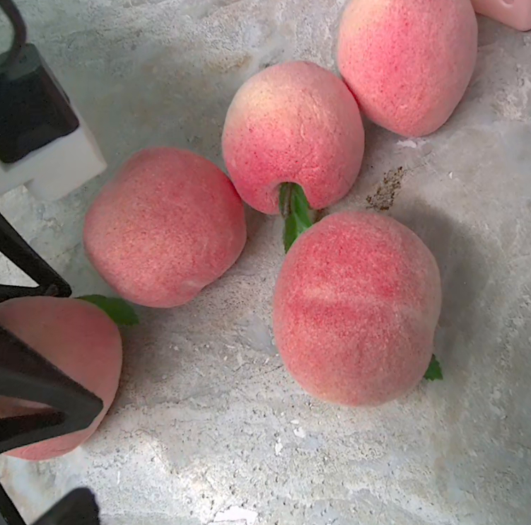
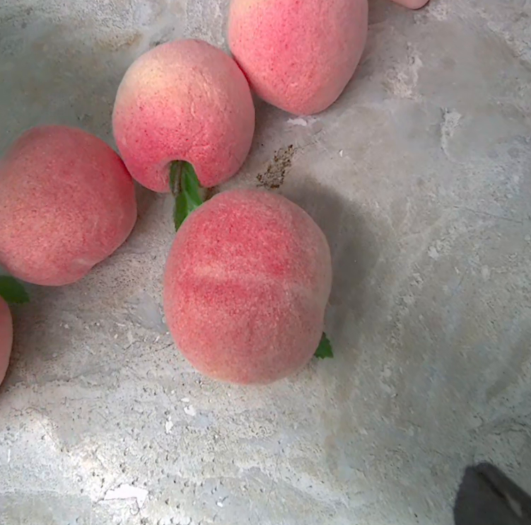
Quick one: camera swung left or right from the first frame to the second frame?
right
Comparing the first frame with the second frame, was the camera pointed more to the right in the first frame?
no
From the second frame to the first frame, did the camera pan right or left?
left
